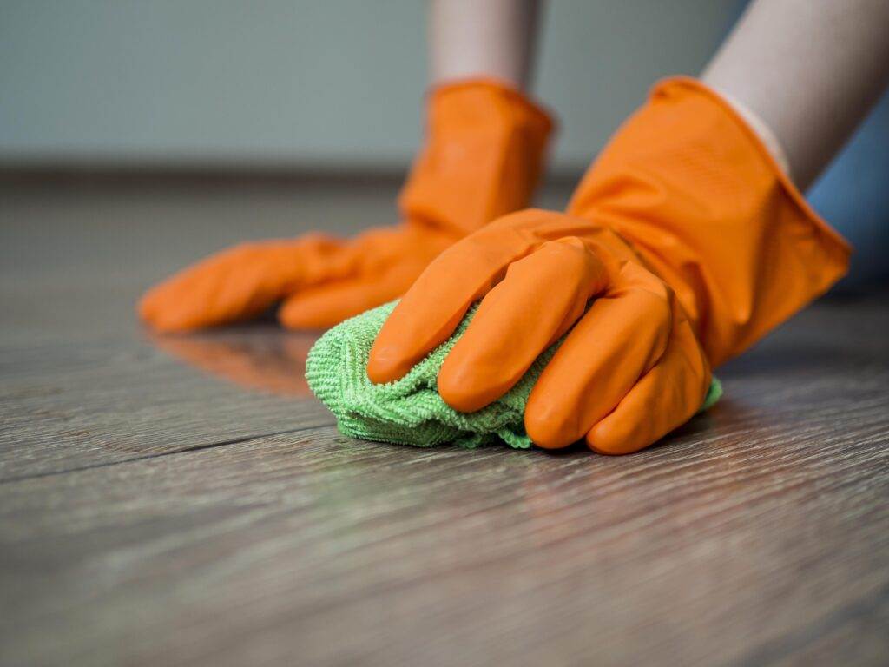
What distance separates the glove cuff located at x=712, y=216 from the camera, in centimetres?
61.7 centimetres.
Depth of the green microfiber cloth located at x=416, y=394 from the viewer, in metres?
0.524 metres.
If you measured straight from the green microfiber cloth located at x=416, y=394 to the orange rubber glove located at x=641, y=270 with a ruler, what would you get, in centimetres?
11.2 centimetres.
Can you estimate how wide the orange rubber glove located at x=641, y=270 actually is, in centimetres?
10.3 centimetres.
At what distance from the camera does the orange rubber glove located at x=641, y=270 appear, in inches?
22.1 inches.
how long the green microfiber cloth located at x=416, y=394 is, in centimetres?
16.0 centimetres.
